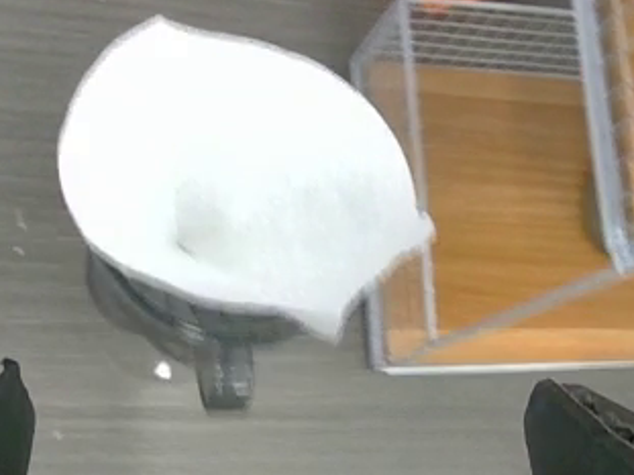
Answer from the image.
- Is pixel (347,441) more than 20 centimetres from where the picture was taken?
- yes
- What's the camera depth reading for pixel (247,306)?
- around 26.5 centimetres
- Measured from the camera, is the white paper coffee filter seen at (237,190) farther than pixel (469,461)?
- no
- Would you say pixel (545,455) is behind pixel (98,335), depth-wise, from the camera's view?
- no
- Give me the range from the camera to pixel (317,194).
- around 28.6 centimetres
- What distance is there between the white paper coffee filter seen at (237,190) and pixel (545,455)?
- around 16.0 centimetres
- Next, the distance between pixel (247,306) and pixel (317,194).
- around 4.6 centimetres
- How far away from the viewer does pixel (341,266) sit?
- around 28.0 centimetres
